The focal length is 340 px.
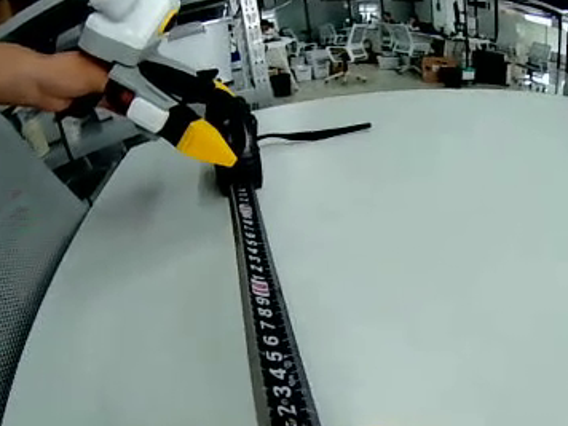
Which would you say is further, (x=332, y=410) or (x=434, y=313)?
(x=434, y=313)

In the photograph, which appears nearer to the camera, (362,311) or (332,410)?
(332,410)

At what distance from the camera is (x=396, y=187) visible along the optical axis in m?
0.30

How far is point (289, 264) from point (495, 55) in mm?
5475

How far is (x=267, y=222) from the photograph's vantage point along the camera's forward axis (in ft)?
0.91

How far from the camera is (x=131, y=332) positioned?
194 mm

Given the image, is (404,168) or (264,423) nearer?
(264,423)

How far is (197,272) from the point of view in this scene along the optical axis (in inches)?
9.31

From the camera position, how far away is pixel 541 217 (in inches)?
9.15

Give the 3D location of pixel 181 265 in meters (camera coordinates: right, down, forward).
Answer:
(-0.079, 0.038, 0.247)

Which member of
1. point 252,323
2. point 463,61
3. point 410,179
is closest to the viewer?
point 252,323

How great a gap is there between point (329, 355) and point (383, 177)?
0.670 feet

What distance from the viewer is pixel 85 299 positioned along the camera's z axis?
0.23 m

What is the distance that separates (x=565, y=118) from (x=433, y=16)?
589.7 cm

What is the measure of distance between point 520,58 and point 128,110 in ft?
20.21

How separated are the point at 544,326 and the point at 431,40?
217.85 inches

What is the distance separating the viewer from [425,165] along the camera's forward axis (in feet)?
1.09

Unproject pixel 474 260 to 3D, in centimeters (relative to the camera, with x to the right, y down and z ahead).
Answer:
(13.0, 2.8, 20.2)

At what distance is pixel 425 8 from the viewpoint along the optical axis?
5.06 m

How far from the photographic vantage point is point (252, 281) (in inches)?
7.60

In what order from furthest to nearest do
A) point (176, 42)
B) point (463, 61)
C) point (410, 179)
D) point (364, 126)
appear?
point (463, 61) → point (176, 42) → point (364, 126) → point (410, 179)

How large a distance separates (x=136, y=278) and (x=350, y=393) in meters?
0.18

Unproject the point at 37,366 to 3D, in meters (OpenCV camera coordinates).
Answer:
(-0.182, 0.099, 0.177)
